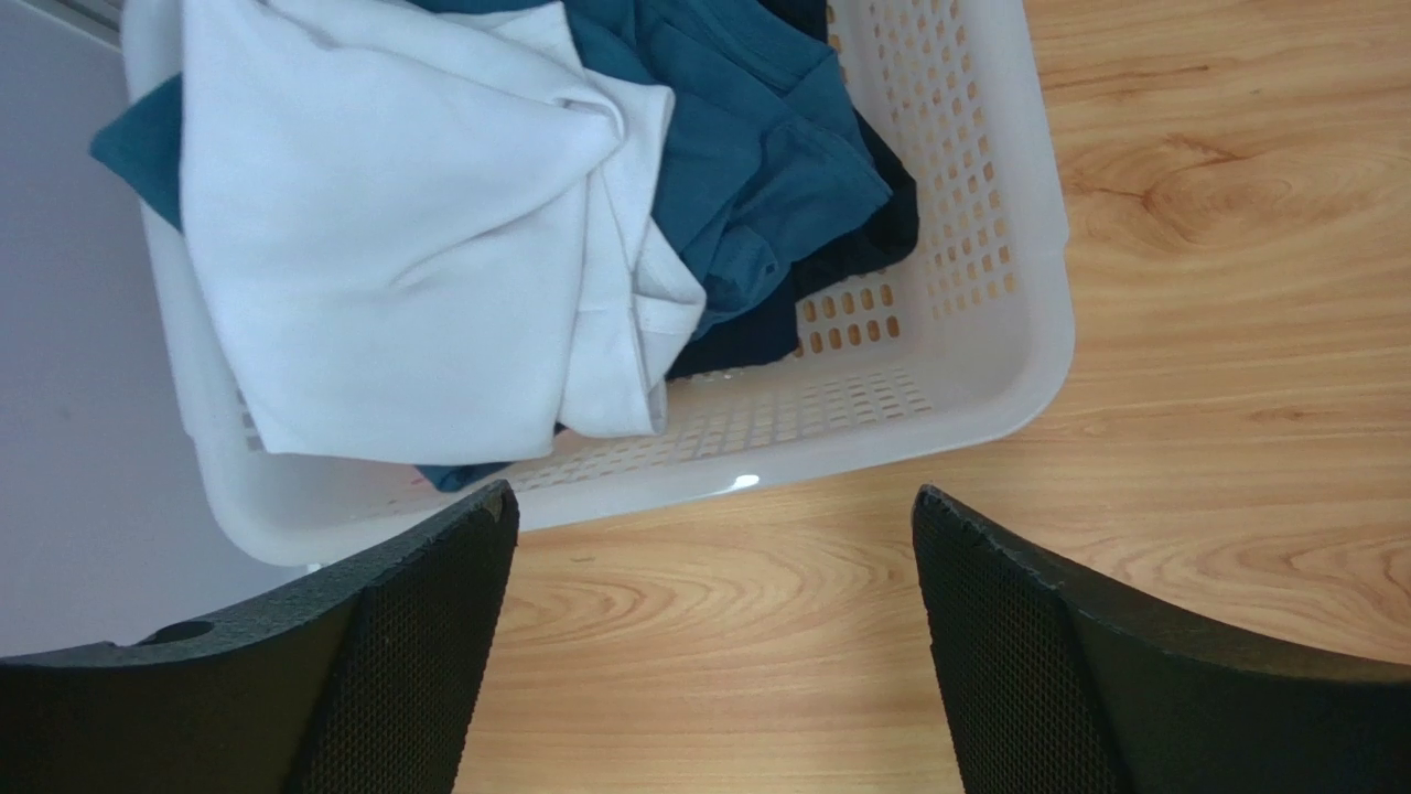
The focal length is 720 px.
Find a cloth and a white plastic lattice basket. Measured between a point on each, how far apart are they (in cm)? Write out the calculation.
Cloth: at (355, 240), depth: about 28.2 cm
White plastic lattice basket: at (928, 365), depth: about 32.3 cm
Offset across the image: about 24.3 cm
Depth offset = 32.3 - 28.2 = 4.1 cm
Straight-line distance = sqrt(offset across the image^2 + depth offset^2) = sqrt(24.3^2 + 4.1^2) = 24.6 cm
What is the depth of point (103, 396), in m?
0.342
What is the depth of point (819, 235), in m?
0.322
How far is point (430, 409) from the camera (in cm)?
29.4
